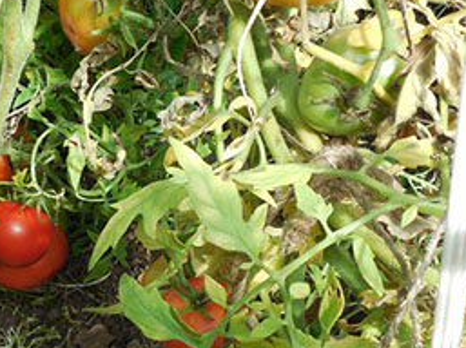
Judging from the image, how far is the green tomato at (x=347, y=86) from pixel (x=329, y=274)? Tell me briefly. -> Best guess: 3.8 in.
how far past pixel (x=329, y=274) is pixel (x=20, y=299), depth-wise
Tell me briefly. -> Around 10.5 in deeper.
what is distance between pixel (x=26, y=225) and pixel (x=20, y=299)
Tell me briefly. -> Close to 3.7 in.
what depth is the green tomato at (x=347, y=86) at
Answer in a sentence. -> It's roughly 22.5 in from the lens.
If I'm looking through this camera, how far away is pixel (x=15, y=22)? Answer in a sentence. -> It's about 27.2 in away.
